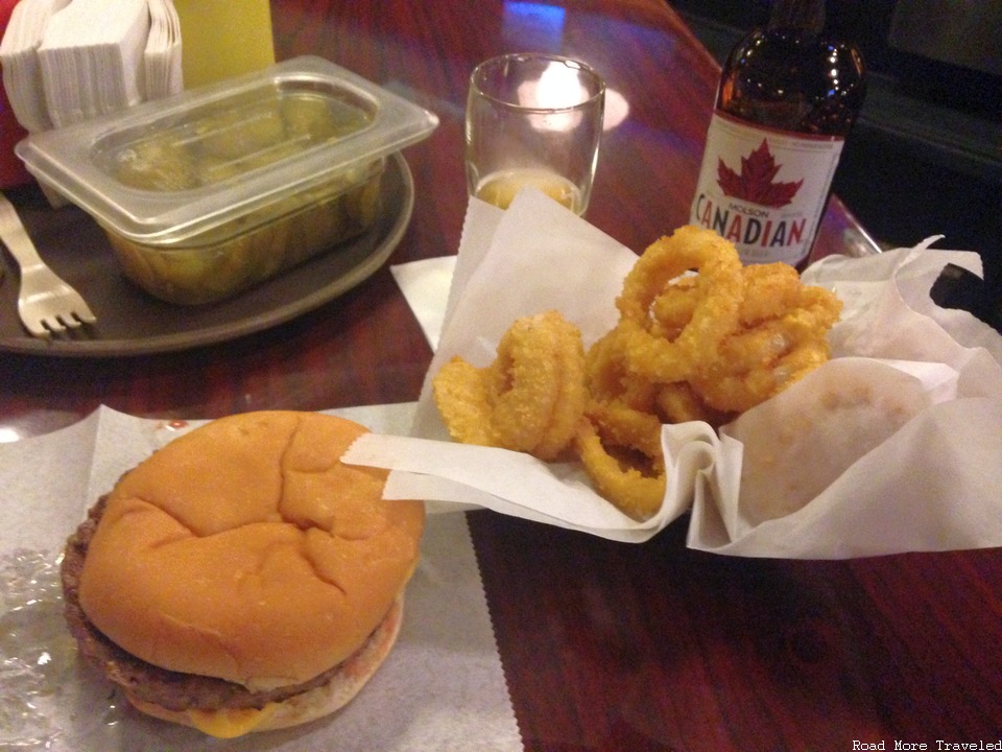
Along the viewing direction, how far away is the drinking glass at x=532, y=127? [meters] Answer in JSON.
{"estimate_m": 0.431}
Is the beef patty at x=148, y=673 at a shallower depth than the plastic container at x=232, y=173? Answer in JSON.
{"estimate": true}
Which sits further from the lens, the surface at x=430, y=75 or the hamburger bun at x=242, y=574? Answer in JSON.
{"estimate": "surface at x=430, y=75"}
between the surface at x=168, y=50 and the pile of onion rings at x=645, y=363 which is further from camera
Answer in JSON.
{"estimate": "surface at x=168, y=50"}
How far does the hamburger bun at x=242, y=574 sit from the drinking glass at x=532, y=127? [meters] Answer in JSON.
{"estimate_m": 0.244}
